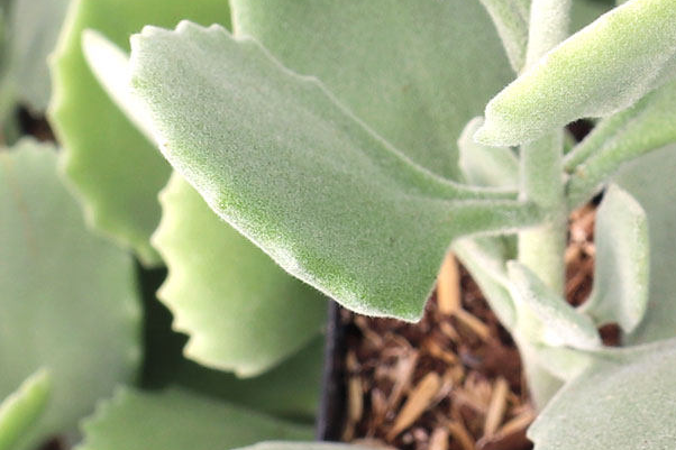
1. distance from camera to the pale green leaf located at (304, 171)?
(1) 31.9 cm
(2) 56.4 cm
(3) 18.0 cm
1
